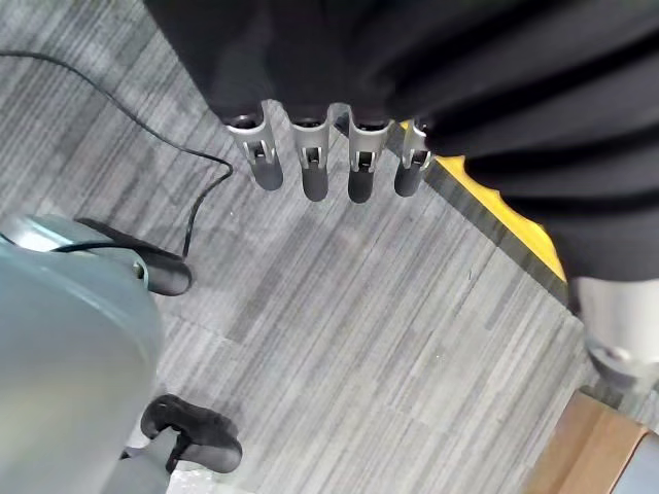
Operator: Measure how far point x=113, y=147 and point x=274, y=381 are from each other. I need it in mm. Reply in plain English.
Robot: About 490 mm, straight-line.
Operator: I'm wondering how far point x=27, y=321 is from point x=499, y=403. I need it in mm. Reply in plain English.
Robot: That's roughly 928 mm.
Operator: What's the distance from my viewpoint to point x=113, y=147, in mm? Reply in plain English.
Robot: Roughly 509 mm from the viewpoint.
